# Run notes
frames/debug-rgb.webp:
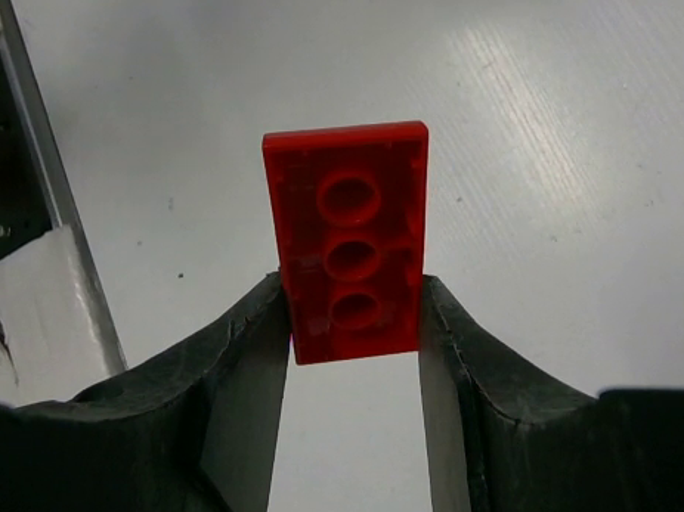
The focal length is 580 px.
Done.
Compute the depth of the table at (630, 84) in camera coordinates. The table at (630, 84) has a depth from the camera of 33.6 cm.
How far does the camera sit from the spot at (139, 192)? The spot at (139, 192) lies at roughly 46.6 cm from the camera.
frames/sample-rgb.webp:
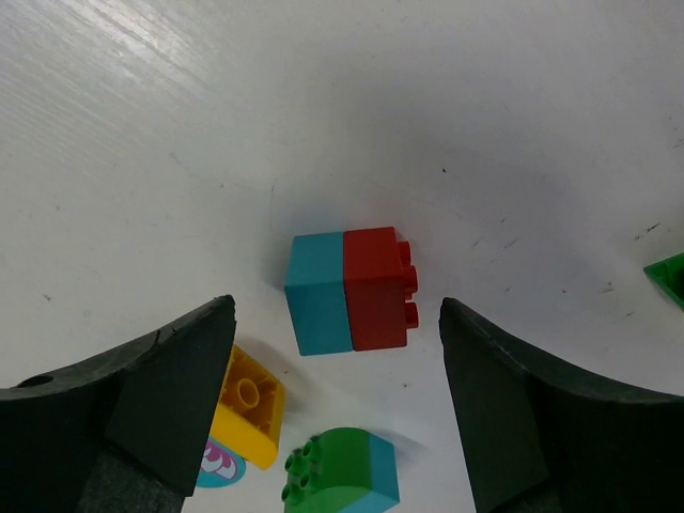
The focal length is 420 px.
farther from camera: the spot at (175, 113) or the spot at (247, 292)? Of the spot at (175, 113) and the spot at (247, 292), the more remote from the camera is the spot at (247, 292).
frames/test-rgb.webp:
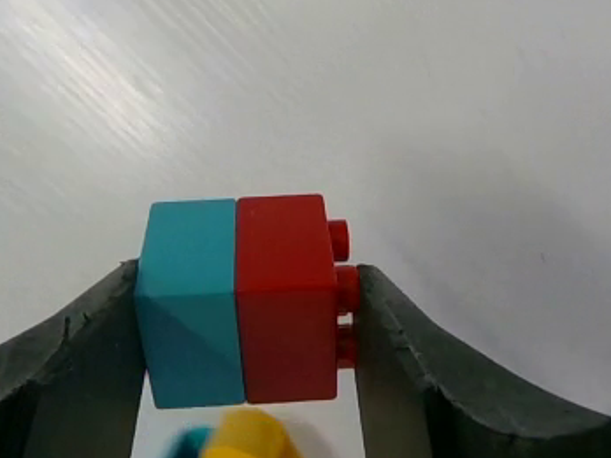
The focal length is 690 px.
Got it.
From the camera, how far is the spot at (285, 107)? The estimated depth of the spot at (285, 107) from the camera is 24.7 cm.
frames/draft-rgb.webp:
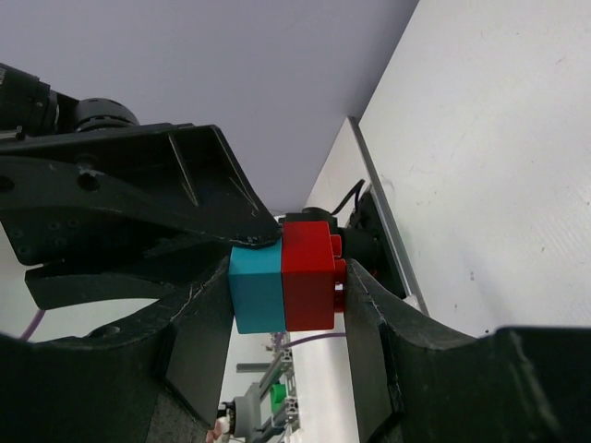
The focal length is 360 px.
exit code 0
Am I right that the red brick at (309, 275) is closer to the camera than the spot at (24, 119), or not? yep
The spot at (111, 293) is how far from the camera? The spot at (111, 293) appears at a camera distance of 17.8 cm.
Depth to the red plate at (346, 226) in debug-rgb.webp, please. The red plate at (346, 226) in debug-rgb.webp has a depth from the camera of 12.0 cm.
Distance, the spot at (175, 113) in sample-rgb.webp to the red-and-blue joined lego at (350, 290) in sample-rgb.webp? The red-and-blue joined lego at (350, 290) in sample-rgb.webp lies at a distance from the spot at (175, 113) in sample-rgb.webp of about 7.9 cm.
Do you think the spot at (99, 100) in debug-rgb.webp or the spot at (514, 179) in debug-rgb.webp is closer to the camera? Checking the spot at (99, 100) in debug-rgb.webp against the spot at (514, 179) in debug-rgb.webp, the one with less depth is the spot at (514, 179) in debug-rgb.webp.
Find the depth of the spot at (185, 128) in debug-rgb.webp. Measured from the camera, the spot at (185, 128) in debug-rgb.webp is 45.5 cm away.
